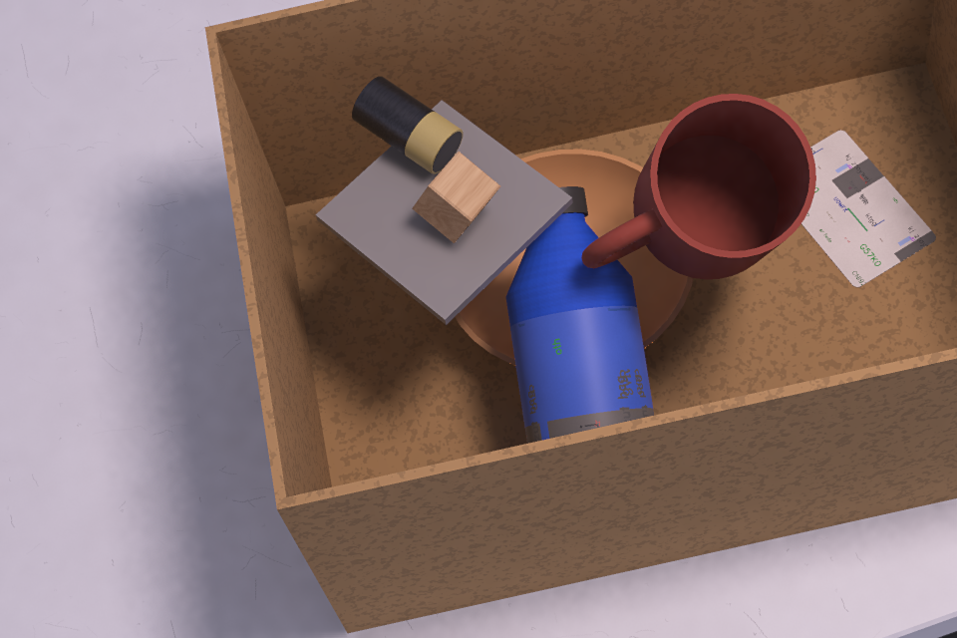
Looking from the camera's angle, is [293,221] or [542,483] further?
[293,221]

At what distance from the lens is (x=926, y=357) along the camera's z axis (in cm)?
79.9

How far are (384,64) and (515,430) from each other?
20.2cm

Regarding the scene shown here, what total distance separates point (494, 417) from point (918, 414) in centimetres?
24.2

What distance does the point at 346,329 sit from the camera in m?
1.028

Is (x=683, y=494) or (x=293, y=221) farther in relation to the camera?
(x=293, y=221)

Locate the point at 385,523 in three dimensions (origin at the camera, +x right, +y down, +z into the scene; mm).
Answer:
(-41, 91, 837)

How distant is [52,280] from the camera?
1.068 metres

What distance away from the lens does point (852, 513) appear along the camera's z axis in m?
0.939

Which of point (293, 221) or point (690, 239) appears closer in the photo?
point (690, 239)

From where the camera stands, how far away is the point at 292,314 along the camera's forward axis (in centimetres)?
98.3

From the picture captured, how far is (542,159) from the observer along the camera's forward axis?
40.32 inches

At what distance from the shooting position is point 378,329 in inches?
40.40

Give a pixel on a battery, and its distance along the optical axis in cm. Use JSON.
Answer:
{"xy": [407, 125], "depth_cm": 91.3}

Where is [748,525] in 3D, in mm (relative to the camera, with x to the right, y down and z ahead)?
(132, 102, 925)

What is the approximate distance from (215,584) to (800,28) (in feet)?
1.402

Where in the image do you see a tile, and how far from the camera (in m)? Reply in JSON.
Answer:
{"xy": [421, 246], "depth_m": 0.912}

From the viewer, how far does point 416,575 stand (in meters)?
0.900

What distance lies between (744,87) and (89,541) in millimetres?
434
